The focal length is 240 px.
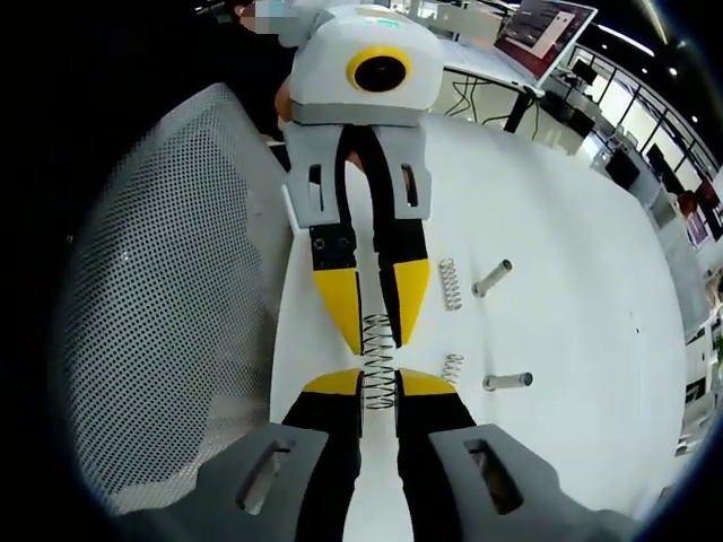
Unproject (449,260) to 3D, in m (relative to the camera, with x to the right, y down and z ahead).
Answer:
(0.083, -0.007, 0.244)

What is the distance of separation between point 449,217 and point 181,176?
28.6 cm

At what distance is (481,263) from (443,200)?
0.324 feet

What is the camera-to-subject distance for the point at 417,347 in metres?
0.206

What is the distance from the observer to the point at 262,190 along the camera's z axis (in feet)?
0.777

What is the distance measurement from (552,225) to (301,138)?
38.5cm

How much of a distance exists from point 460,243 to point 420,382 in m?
0.205

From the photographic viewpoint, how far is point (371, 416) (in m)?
0.174

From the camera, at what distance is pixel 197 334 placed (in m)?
0.147

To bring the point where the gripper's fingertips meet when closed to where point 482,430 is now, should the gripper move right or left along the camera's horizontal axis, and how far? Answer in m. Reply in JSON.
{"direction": "right", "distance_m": 0.029}

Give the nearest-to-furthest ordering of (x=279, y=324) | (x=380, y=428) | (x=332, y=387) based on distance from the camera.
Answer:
1. (x=332, y=387)
2. (x=380, y=428)
3. (x=279, y=324)

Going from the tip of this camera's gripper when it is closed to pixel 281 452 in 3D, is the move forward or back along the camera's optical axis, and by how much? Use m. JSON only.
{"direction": "back", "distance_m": 0.076}

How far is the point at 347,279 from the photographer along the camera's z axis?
115mm

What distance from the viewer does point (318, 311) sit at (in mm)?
215

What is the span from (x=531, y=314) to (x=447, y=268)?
11.9cm

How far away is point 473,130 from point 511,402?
19.30 inches

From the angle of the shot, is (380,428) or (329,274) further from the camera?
(380,428)

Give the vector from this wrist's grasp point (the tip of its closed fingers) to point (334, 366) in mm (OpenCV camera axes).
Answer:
(-35, 24, 67)

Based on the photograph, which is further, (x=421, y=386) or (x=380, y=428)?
(x=380, y=428)

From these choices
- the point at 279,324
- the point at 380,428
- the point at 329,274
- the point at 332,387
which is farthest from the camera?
the point at 279,324

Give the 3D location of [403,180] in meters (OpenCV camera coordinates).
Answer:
(0.018, -0.048, 0.125)

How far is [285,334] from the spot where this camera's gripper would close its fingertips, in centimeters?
11.2

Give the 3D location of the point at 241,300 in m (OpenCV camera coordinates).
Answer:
(-0.123, 0.032, 0.203)

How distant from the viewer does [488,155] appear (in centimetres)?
37.0

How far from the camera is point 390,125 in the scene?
0.399 ft

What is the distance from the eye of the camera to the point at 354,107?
101 millimetres

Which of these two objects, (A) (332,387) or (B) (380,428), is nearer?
(A) (332,387)
